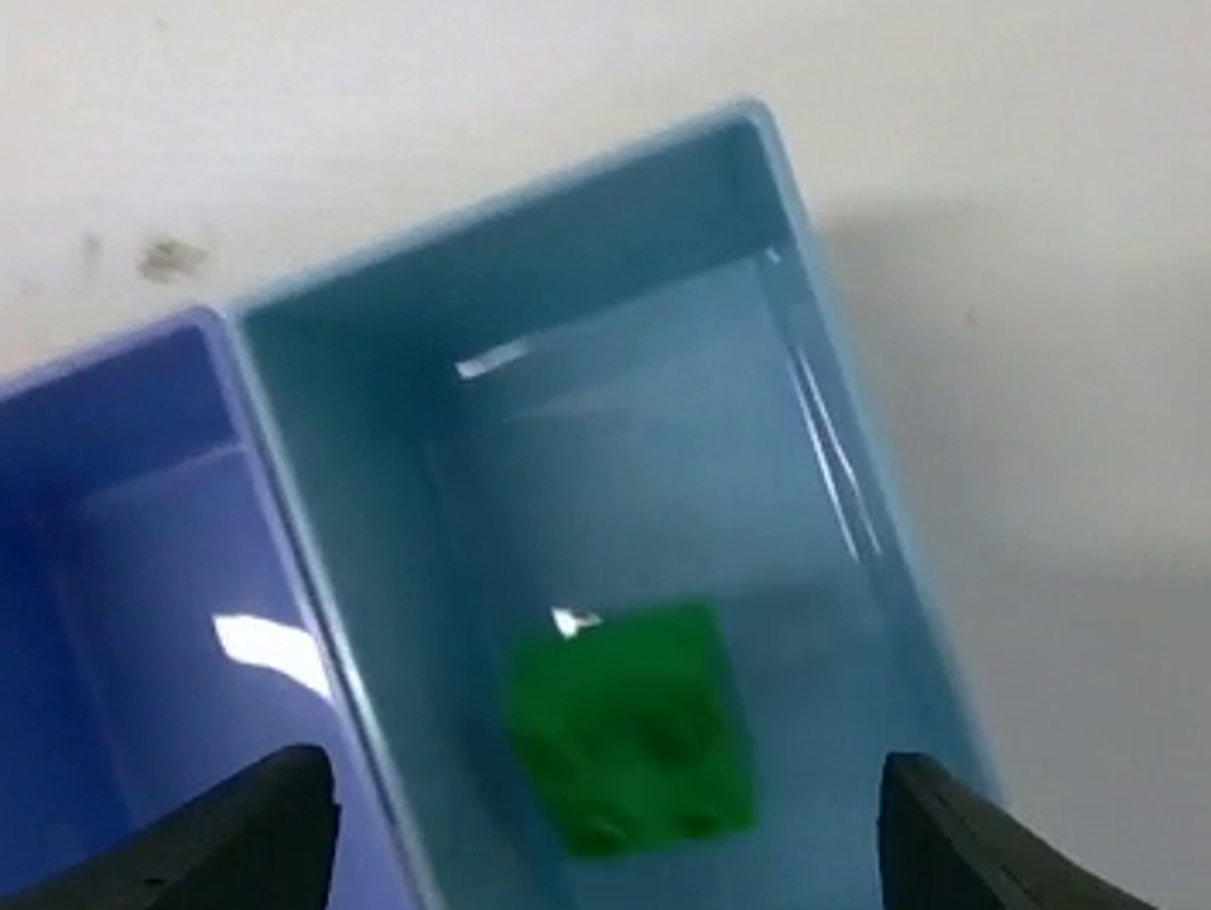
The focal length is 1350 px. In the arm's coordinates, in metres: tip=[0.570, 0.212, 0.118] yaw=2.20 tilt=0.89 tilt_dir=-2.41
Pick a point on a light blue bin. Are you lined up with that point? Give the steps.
Light blue bin: at (860, 590)
Going straight down, the gripper lands at: (665, 738)
Error right in the image ≈ 0.031 m
Error up in the image ≈ 0.023 m
Image right, in the arm's axes = (cos(yaw), sin(yaw)) = (cos(2.20), sin(2.20)) = (-0.589, 0.808)
Image up, in the arm's axes = (-sin(yaw), cos(yaw)) = (-0.808, -0.589)
Move = error right · image right + error up · image up = 0.031 · (-0.589, 0.808) + 0.023 · (-0.808, -0.589) = (-0.037, 0.012) m
Goal = tip + move = (0.570, 0.212) + (-0.037, 0.012) = (0.533, 0.224) m
Length of the move = √((-0.037)² + 0.012²) = 0.039 m
Lined up (within 0.02 m)? 0.039 ≥ 0.02, so no
